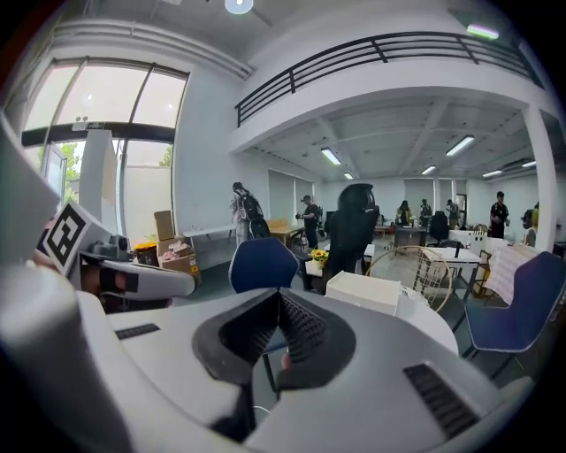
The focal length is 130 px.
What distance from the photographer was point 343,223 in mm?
733

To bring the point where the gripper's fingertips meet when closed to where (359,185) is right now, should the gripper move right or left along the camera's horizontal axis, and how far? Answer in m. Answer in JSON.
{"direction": "right", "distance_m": 0.476}

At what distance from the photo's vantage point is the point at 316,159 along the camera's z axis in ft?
13.219

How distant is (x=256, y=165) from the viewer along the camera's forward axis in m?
3.289

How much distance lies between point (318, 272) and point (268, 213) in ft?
9.167

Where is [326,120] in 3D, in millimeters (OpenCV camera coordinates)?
(777, -1804, 1907)

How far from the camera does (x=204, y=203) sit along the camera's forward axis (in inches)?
92.77

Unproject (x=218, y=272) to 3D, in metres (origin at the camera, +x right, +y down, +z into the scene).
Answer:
(-1.081, 0.824, 2.107)

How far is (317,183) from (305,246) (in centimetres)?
335.5

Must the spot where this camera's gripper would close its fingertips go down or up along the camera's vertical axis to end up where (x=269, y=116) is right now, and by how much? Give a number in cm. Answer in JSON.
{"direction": "up", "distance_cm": 186.6}

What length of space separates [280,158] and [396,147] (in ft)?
11.036

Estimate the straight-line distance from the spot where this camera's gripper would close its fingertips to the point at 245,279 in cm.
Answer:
73.8

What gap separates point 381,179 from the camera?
4629 mm

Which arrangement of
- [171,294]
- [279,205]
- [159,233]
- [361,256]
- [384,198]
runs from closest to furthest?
[171,294], [361,256], [159,233], [279,205], [384,198]

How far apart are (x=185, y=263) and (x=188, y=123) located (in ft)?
8.354

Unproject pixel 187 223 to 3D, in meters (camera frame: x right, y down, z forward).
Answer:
(-1.703, -0.030, 2.116)

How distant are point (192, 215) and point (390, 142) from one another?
464.8cm

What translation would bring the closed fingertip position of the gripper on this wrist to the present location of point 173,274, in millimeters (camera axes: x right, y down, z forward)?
(-107, 0, 8)

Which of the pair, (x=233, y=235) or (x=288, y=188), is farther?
(x=288, y=188)

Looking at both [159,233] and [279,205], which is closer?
[159,233]

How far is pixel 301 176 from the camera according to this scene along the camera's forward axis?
494.1 cm

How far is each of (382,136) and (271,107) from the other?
8.119 feet

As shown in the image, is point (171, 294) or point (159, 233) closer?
point (171, 294)

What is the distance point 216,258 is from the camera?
7.771 feet

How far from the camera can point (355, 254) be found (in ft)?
2.851

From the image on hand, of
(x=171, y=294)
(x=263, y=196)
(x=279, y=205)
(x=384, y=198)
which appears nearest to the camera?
(x=171, y=294)

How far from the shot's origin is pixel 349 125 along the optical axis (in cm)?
206.7
